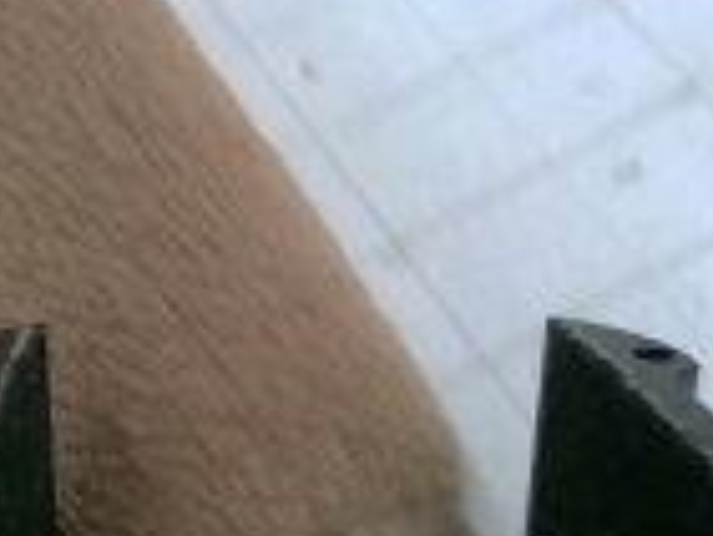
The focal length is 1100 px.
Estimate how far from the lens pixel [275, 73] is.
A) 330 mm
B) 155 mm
B

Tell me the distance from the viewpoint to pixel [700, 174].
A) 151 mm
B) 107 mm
A

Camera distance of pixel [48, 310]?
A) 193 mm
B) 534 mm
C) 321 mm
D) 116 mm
D

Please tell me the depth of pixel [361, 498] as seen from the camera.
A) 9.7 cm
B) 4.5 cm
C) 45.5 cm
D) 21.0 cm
A

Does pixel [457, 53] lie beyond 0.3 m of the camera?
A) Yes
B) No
B

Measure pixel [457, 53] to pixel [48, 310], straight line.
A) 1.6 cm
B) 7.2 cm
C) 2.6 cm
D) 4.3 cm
B

